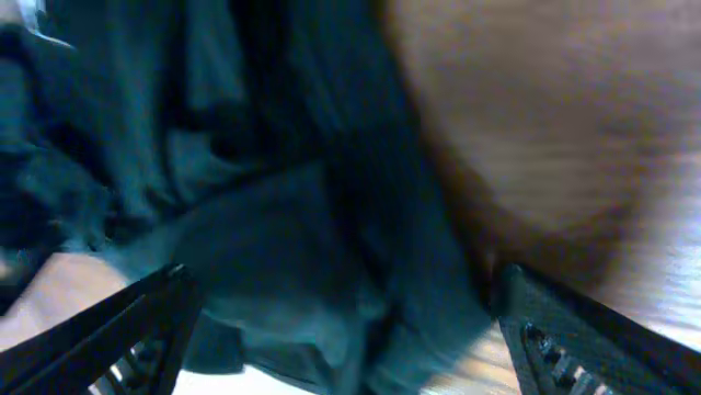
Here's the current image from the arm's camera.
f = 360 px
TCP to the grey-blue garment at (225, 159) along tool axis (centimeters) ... 3.8
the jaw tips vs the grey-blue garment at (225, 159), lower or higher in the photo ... lower
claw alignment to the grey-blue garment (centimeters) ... left: 4.0, then up: 3.4
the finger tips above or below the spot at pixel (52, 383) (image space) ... above
